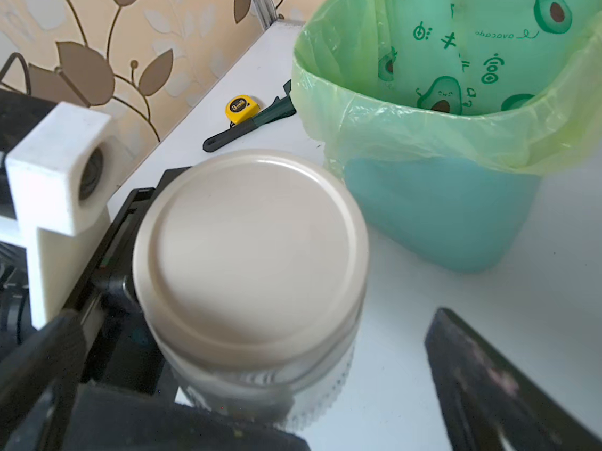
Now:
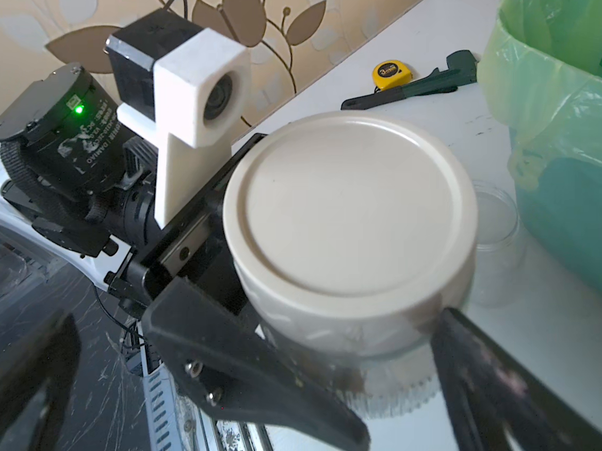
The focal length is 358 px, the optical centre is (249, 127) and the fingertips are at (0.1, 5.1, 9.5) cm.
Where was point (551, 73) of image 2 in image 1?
[332, 95]
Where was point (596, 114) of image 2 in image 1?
[363, 121]
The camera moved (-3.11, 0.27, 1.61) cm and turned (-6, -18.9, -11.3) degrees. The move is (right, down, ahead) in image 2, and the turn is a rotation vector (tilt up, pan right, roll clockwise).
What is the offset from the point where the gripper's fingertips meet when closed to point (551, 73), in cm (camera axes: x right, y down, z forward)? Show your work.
Same point in image 1: (332, 95)
Lens distortion: small
Corrected for the turn = (332, 95) rotated by (6, 18.9, 11.3) degrees = (484, 82)
Shift in x = 484 - 551 = -67 px
Pixels from centre = 484 - 249 = 235 px
Depth = (focal length · move right - pixels from centre · move ahead) / shift = (358 · (-3.11) - 235 · 1.61) / (-67) = (-1113.38 - 378.35) / (-67) = -1491.73 / (-67) = 22.3 cm
Right of the camera ≈ 18.8 cm
Down from the camera ≈ -3.1 cm
From the fingertips = (right, down, depth) - fingertips = (18.8, -3.1, 22.3) - (0.1, 5.1, 9.5) = (18.7, -8.2, 12.8) cm
Between the fingers? no
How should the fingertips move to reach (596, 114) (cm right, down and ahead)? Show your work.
Same point in image 1: (363, 121)
Lens distortion: small
Corrected for the turn = (363, 121) rotated by (6, 18.9, 11.3) degrees = (517, 119)
Shift in x = 517 - 596 = -79 px
Pixels from centre = 517 - 249 = 268 px
Depth = (focal length · move right - pixels from centre · move ahead) / shift = (358 · (-3.11) - 268 · 1.61) / (-79) = (-1113.38 - 431.48) / (-79) = -1544.86 / (-79) = 19.6 cm
Right of the camera = (x - centre x) · depth / focal length = (596 - 249) · 19.6 / 358 = 19.0 cm
Down from the camera = (y - centre y) · depth / focal length = (114 - 127) · 19.6 / 358 = -0.7 cm
From the fingertips = (right, down, depth) - fingertips = (19.0, -0.7, 19.6) - (0.1, 5.1, 9.5) = (18.9, -5.8, 10.1) cm
Between the fingers? no
